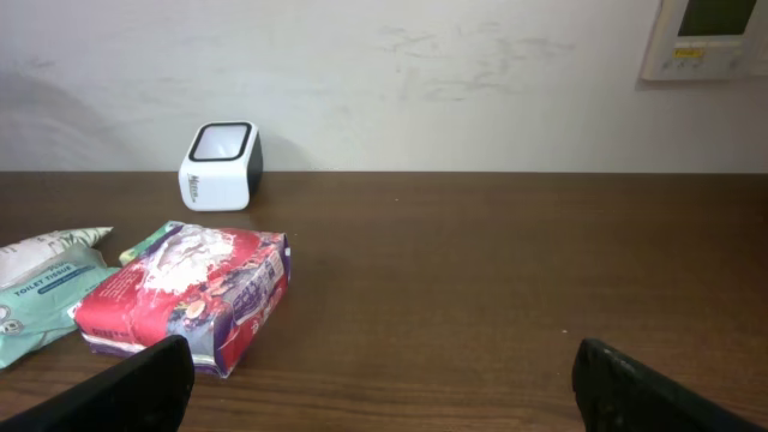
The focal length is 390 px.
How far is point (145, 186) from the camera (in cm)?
60.2
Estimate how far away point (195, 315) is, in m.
0.275
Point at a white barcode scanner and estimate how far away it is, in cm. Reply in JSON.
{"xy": [222, 166], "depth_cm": 50.2}
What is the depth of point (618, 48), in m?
0.527
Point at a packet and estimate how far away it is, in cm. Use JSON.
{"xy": [39, 299], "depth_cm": 31.4}
